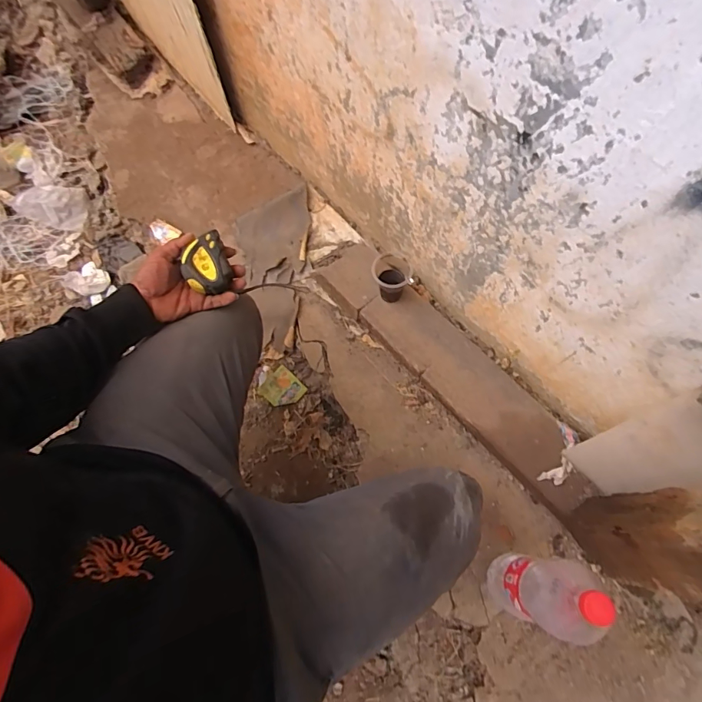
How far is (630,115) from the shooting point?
36.8cm

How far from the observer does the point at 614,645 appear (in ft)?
2.25

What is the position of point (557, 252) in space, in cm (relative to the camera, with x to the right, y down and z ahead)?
(26.0, -12.4, 53.7)

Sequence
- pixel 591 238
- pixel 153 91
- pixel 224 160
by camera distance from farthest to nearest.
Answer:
pixel 153 91
pixel 224 160
pixel 591 238

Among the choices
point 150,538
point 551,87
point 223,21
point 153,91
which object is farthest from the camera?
point 153,91

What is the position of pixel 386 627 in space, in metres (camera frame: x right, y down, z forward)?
(0.041, 0.314, 0.487)

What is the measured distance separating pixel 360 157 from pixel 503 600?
0.79 metres

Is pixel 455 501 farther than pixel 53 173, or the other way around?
pixel 53 173

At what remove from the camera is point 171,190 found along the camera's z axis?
3.488 feet

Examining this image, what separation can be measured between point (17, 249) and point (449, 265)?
1113mm

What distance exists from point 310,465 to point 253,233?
54.2 centimetres

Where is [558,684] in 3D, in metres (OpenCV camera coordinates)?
(0.330, 0.530, 0.679)

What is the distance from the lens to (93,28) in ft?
4.06

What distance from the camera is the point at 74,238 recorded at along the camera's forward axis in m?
1.13

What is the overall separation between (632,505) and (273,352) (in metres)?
0.68

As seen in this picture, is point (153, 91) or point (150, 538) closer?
point (150, 538)

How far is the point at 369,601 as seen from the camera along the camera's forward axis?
48.6cm

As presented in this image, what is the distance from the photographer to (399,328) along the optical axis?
823 millimetres

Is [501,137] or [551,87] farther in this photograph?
[501,137]

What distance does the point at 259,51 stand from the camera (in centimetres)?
81.5

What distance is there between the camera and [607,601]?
429mm

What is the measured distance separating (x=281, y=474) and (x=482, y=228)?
59.0 centimetres

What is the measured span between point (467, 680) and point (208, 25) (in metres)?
1.31
